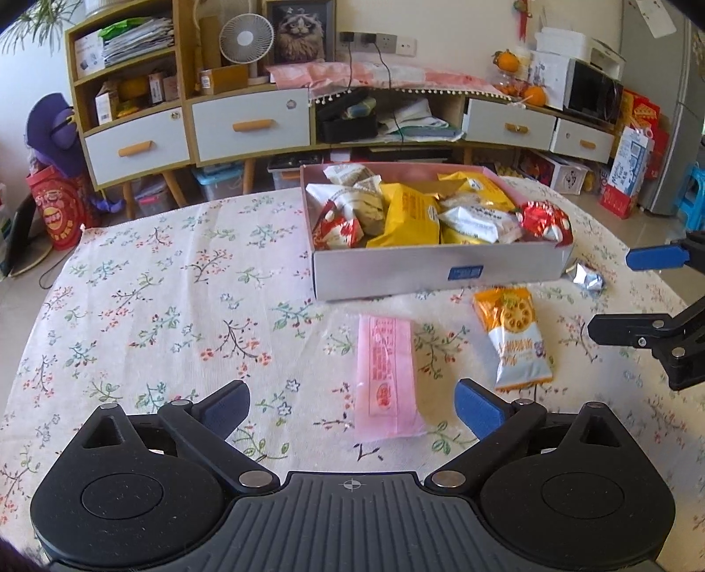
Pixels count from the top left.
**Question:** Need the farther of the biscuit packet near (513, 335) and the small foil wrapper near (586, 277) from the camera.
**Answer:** The small foil wrapper

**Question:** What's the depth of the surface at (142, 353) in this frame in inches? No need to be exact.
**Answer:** Roughly 9 inches

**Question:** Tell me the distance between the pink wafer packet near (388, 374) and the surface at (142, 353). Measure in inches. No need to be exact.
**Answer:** Roughly 7 inches

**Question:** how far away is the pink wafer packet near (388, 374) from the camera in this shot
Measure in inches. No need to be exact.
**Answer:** Roughly 7 inches

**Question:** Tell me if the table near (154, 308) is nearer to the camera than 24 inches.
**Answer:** Yes

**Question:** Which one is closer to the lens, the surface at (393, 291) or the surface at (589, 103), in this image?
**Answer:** The surface at (393, 291)

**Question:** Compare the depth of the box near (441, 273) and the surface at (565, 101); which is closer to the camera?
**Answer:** The box near (441, 273)

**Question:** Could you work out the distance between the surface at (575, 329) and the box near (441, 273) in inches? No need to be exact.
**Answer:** Roughly 5 inches

